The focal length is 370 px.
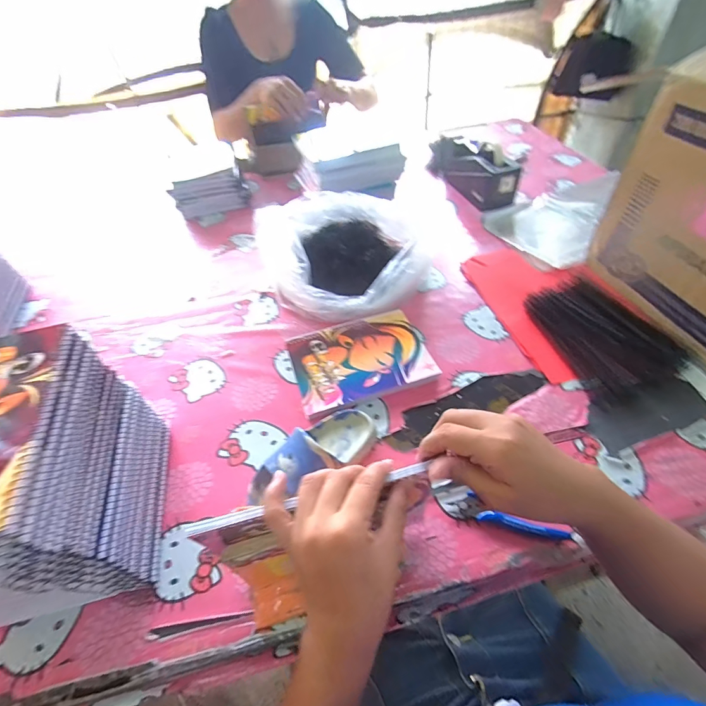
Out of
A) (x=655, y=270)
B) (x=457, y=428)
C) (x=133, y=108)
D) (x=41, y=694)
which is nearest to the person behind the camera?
(x=457, y=428)

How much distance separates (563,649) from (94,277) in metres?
1.037

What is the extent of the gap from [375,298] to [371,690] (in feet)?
1.709

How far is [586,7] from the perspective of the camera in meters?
1.598

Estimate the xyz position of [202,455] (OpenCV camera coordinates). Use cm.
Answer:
(-19.5, 13.5, 48.2)

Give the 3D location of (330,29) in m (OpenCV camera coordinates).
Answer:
(-0.069, -0.991, 1.165)

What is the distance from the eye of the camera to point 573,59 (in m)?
1.784

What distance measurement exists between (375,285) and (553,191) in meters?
0.605

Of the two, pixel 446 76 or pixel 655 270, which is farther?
pixel 446 76

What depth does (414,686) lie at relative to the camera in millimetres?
425

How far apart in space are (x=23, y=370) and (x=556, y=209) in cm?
101.3

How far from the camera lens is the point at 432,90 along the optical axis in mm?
1685

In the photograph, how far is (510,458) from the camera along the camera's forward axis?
25.4cm

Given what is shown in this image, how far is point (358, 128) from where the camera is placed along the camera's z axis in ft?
5.709

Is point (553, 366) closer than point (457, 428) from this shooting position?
No

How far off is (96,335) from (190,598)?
0.480m

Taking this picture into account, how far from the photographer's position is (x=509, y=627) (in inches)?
18.02

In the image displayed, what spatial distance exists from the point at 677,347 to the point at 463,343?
30.6cm

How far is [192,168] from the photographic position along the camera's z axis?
63.27 inches

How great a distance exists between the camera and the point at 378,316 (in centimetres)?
61.8

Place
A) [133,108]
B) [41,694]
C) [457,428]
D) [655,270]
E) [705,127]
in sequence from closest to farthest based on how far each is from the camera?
[457,428] → [41,694] → [705,127] → [655,270] → [133,108]

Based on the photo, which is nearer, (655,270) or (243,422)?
(243,422)

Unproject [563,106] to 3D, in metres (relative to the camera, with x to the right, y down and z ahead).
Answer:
(1.155, -1.346, 2.040)
